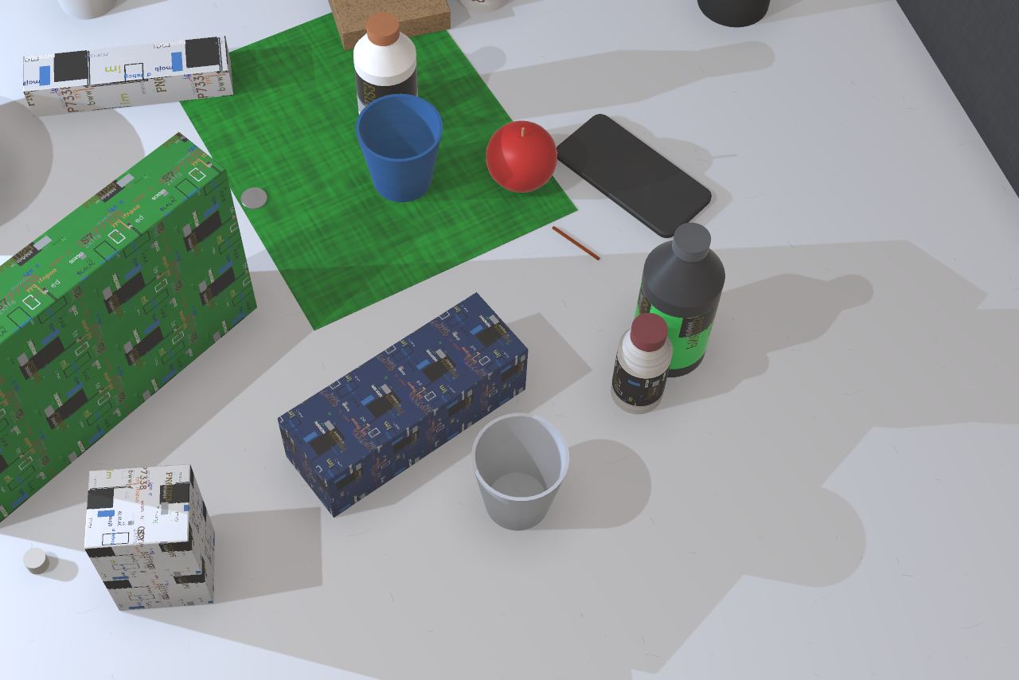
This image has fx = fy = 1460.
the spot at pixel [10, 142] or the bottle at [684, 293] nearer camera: The bottle at [684, 293]
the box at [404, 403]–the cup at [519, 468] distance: 0.1 m
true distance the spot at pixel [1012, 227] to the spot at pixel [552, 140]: 0.4 m
